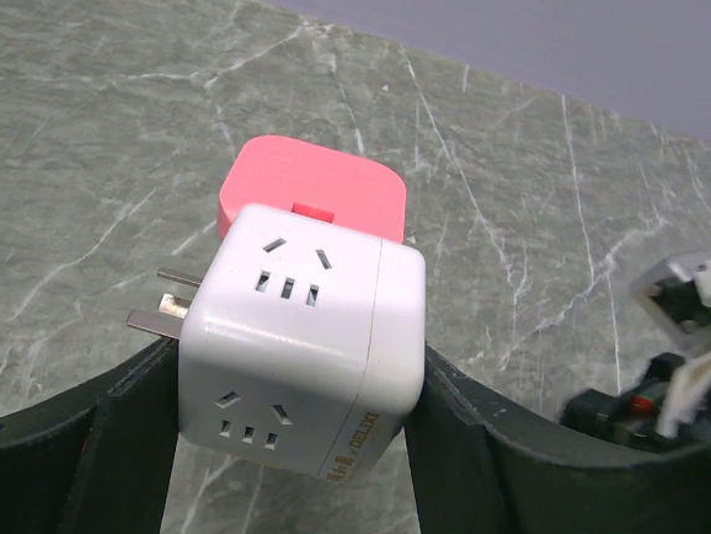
Of the statements the white cube socket adapter at (301, 351) is nearer or the pink block at (340, 188) is nearer, regarding closeness to the lens, which one is an error?
The pink block is nearer
If a background remover erased everything farther away than the nearer of the pink block at (340, 188) and the white cube socket adapter at (301, 351), would the pink block at (340, 188) survive?
No
Which side of the photo, bottom or top, should a crop start from so that the white cube socket adapter at (301, 351) disappears before the pink block at (340, 188)?
Bottom
